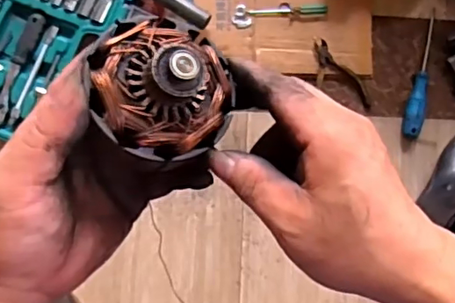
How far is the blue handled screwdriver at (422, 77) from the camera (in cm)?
77.0
